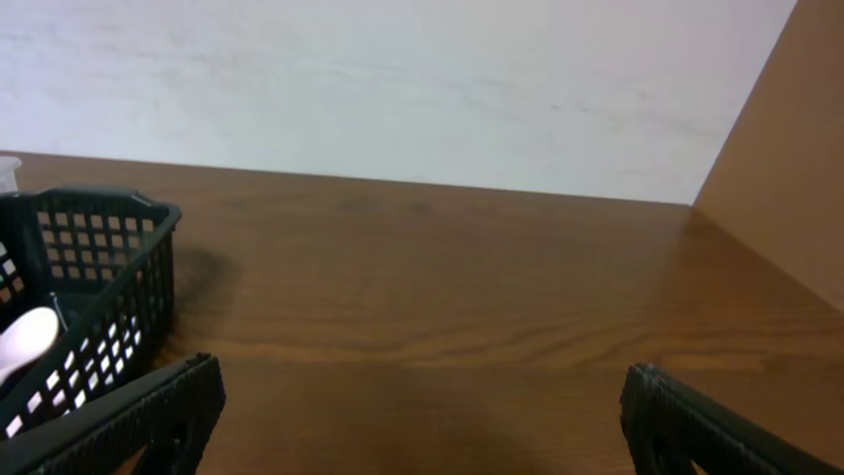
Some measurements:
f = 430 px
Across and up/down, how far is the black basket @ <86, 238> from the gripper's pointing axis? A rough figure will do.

left by 27 cm, down by 7 cm

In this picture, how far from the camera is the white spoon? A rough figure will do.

29 cm

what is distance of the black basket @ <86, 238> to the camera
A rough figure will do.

35 cm

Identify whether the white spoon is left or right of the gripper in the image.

left

